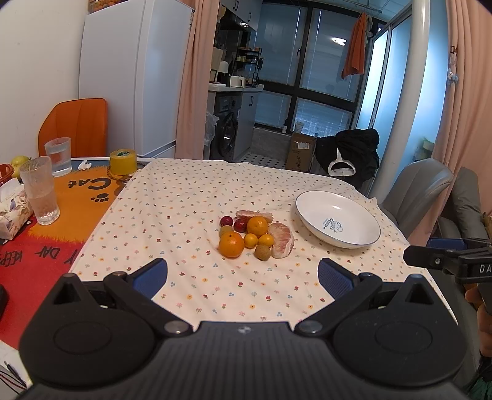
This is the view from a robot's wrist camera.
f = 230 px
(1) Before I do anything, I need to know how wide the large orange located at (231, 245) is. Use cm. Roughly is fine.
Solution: 4 cm
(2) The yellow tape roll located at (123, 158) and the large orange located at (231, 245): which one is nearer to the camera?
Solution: The large orange
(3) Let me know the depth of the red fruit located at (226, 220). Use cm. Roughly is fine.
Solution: 43 cm
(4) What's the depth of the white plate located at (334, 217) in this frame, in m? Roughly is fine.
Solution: 0.52 m
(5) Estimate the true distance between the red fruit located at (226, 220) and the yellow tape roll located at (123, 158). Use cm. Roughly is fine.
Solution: 35 cm
